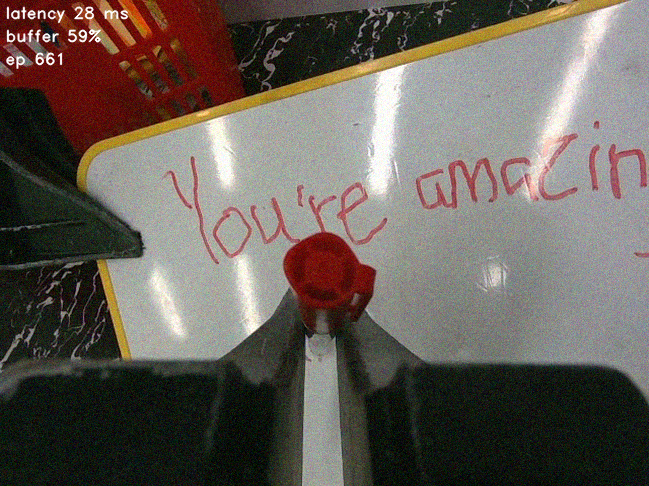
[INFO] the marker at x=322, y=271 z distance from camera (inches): 2.6
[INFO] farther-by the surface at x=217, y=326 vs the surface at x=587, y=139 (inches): 2.2
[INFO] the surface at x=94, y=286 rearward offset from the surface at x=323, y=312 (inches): 14.2
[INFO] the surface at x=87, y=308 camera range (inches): 16.6
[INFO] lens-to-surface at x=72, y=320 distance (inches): 16.5
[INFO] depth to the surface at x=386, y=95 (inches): 7.7
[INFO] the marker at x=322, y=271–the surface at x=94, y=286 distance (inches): 17.7
